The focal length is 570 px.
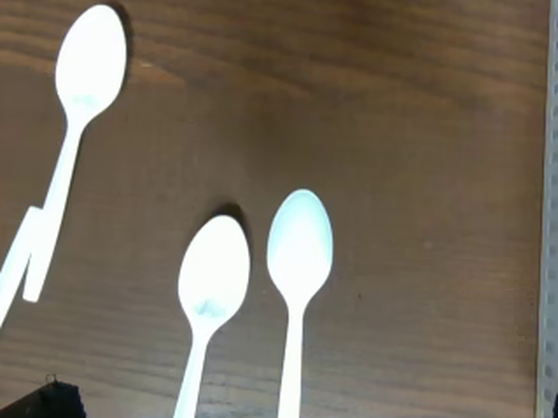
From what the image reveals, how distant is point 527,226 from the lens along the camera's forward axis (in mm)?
331

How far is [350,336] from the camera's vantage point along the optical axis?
0.33m

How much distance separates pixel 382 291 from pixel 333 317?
3.2 centimetres

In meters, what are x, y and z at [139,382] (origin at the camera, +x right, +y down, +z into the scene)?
(-0.078, 0.097, 0.322)

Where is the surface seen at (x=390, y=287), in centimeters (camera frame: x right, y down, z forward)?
(6.5, 4.6, 32.7)

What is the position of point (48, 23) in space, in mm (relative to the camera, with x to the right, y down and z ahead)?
(-133, -107, 336)

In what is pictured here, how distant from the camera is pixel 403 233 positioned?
330mm

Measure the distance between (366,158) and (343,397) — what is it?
0.14 metres

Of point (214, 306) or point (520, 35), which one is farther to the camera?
point (520, 35)

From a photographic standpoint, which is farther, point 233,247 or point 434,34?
point 434,34

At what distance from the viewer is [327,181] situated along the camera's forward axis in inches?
13.05

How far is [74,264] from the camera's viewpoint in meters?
0.33

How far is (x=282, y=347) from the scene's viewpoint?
0.32 m

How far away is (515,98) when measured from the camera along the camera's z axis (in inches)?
13.25

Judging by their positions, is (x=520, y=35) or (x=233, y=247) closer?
(x=233, y=247)

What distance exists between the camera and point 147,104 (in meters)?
0.33

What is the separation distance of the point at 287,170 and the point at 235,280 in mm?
70

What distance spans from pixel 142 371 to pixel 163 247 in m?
0.07

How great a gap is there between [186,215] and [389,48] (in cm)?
15.6

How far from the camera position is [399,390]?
32.3 cm

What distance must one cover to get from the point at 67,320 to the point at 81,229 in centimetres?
5.1
